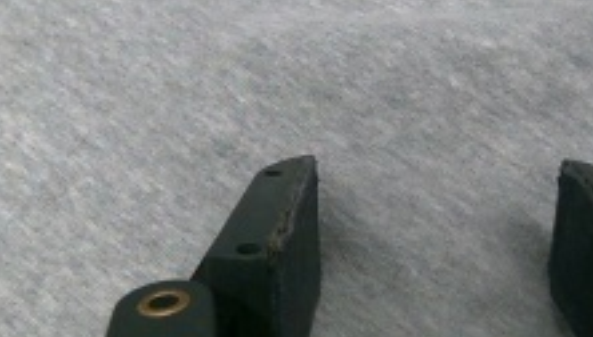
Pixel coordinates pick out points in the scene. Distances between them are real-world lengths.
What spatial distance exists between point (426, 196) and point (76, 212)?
73 millimetres

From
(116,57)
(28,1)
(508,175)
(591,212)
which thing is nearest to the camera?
(591,212)

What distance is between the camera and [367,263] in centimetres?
9.5

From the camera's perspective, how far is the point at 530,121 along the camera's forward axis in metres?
0.105

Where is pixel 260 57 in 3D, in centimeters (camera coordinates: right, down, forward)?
(-0.7, -2.3, 12.3)

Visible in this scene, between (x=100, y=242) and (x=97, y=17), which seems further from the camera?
(x=97, y=17)

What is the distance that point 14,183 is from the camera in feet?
0.430

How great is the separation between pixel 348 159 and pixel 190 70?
0.143 ft

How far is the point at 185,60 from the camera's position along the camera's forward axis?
0.130m

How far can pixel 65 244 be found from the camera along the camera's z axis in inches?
4.89

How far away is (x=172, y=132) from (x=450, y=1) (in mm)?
66

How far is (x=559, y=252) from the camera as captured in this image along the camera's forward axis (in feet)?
0.283

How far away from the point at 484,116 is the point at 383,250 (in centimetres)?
3.3

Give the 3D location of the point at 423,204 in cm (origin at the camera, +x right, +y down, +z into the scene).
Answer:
(2.2, 0.6, 9.8)

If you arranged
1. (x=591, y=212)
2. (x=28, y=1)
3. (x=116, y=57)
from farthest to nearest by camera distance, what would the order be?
(x=28, y=1)
(x=116, y=57)
(x=591, y=212)

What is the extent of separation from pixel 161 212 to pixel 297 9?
62 mm

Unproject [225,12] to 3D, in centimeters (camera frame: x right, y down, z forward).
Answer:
(-1.7, -3.8, 14.8)

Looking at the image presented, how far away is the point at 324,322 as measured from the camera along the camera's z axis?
92 mm

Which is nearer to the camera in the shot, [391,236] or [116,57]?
[391,236]

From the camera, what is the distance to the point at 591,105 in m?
0.105

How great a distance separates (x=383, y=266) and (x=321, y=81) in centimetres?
3.8

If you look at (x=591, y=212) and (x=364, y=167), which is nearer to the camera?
(x=591, y=212)

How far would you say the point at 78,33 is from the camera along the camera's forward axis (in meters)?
0.136
